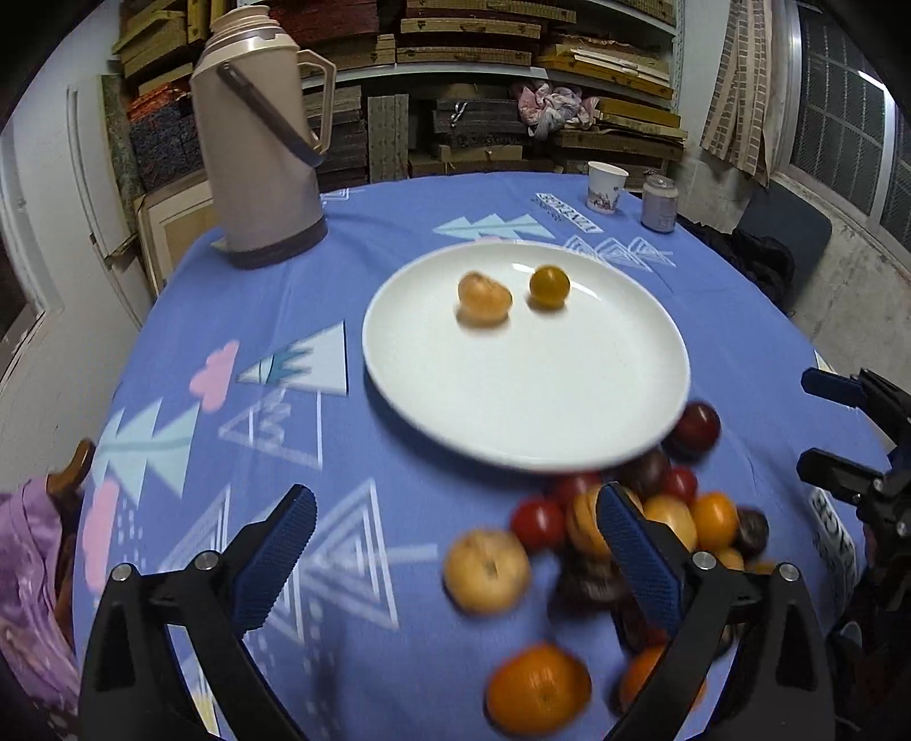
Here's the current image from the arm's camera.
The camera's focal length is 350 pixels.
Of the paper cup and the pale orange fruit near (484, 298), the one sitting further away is the paper cup.
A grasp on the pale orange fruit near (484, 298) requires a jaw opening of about 44 mm.
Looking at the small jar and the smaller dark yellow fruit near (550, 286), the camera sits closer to the smaller dark yellow fruit.
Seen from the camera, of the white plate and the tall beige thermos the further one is the tall beige thermos.
